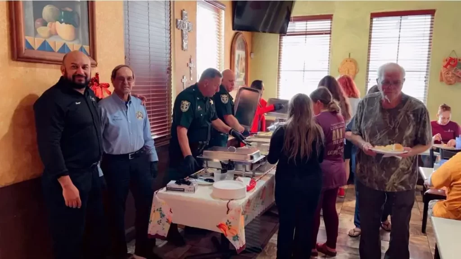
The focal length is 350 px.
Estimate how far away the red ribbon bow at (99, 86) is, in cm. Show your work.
Edges: (91, 77), (109, 95)
Real span ≈ 17.3 cm
Span in the image = √((109 − 91)² + (95 − 77)²) = 25 px
Distance from the camera = focal length × real span ÷ span in the image = 350 × 17.3 ÷ 25 = 242.2 cm
